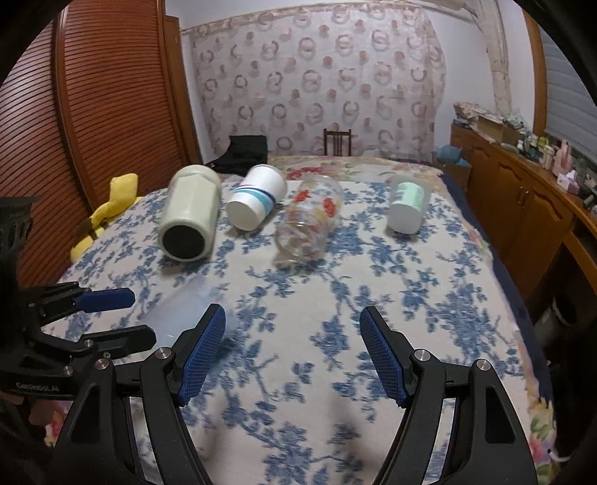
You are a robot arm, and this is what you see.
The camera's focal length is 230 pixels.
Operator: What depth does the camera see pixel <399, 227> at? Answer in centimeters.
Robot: It's roughly 27.4 cm from the lens.
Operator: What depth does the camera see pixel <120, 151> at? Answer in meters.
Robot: Depth: 0.762 m.
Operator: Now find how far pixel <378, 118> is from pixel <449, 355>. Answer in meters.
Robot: Roughly 2.045 m in a straight line.
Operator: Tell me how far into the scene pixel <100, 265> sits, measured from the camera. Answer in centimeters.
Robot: Around 28.6 cm.
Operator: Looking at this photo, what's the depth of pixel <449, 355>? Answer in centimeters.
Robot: Its depth is about 14.5 cm.
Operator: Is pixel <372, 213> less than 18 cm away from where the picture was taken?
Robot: nope
